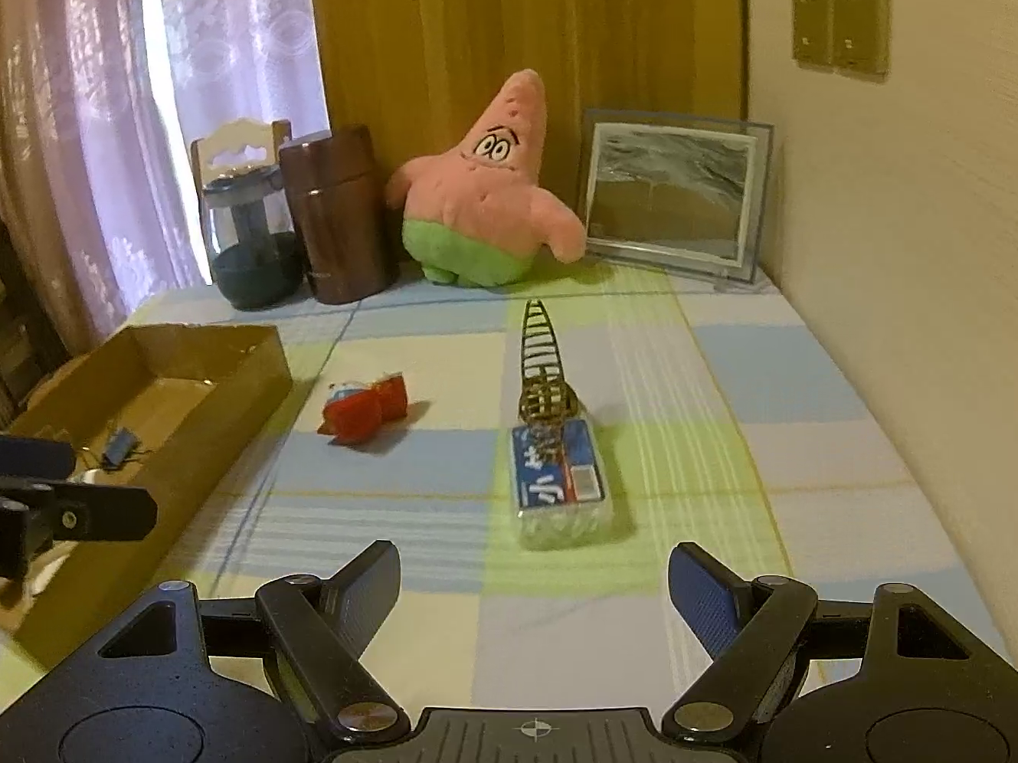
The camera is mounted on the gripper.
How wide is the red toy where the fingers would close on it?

42mm

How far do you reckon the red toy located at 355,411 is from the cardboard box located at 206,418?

115mm

